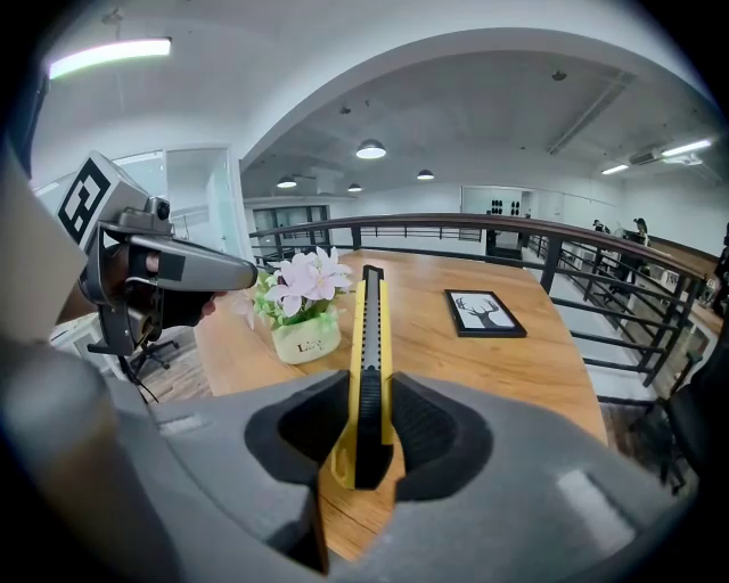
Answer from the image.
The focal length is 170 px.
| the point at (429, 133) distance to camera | 3233 mm |
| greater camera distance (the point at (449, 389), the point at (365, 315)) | The point at (365, 315) |
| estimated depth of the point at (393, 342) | 322 mm |
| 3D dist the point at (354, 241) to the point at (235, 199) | 2270 mm |
